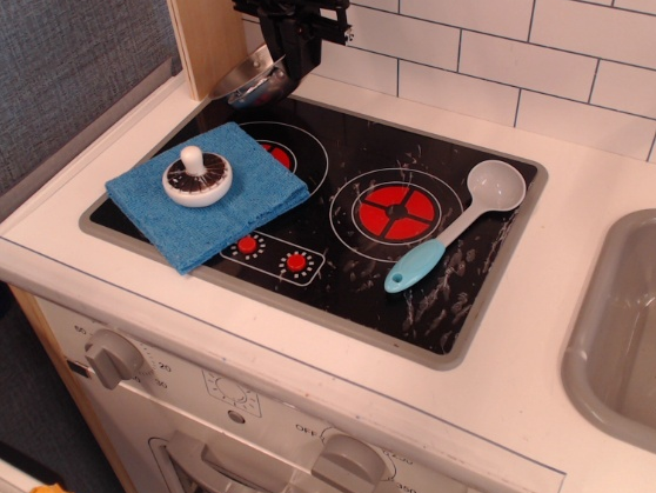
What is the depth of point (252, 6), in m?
0.50
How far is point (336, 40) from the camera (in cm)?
47.2
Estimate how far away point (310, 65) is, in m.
0.51
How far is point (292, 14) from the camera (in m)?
0.48
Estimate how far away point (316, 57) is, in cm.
51.6
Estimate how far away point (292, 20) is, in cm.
47.5
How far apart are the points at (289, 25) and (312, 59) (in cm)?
4.1
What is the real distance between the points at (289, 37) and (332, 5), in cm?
4.5
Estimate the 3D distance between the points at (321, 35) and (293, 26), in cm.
2.0
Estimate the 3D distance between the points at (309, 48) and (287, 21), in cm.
3.3
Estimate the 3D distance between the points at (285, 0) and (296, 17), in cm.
1.3
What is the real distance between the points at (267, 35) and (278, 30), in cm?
0.9
